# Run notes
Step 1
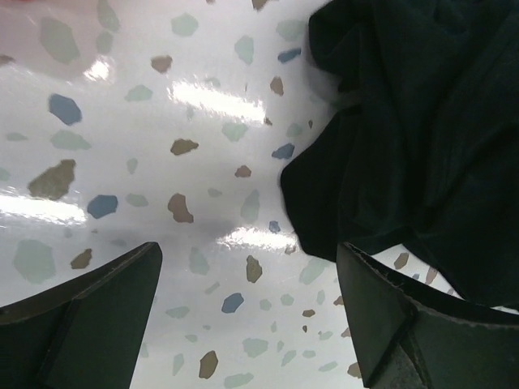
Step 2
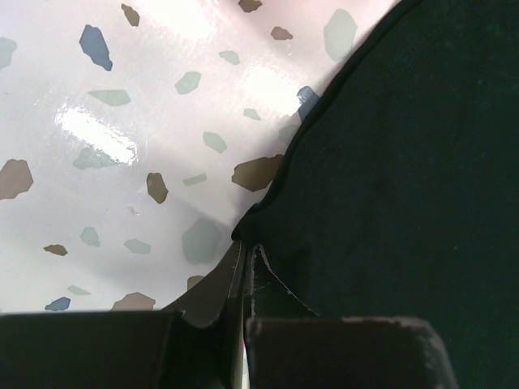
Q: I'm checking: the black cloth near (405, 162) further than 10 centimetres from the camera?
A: Yes.
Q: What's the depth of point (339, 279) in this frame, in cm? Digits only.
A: 17
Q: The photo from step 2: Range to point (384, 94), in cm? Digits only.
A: 14
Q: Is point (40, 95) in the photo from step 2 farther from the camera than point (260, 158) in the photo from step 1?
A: No.
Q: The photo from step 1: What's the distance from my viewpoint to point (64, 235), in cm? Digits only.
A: 16
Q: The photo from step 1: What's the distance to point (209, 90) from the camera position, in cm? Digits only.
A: 18
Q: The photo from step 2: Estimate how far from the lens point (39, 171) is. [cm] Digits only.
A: 13
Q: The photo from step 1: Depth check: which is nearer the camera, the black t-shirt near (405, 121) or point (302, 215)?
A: black t-shirt near (405, 121)
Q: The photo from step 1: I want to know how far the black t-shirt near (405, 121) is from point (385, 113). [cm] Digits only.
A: 1
